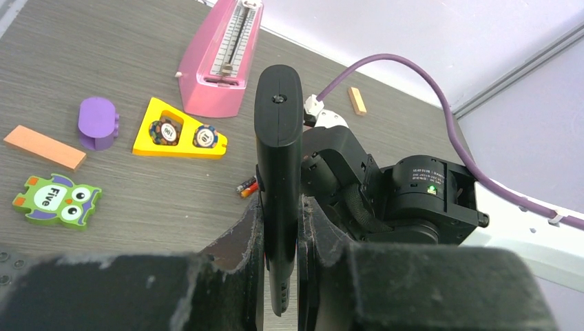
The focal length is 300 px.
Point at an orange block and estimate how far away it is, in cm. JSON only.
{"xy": [25, 139], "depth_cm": 34.0}
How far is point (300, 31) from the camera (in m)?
0.747
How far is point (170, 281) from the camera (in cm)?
3.2
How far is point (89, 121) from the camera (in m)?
0.367
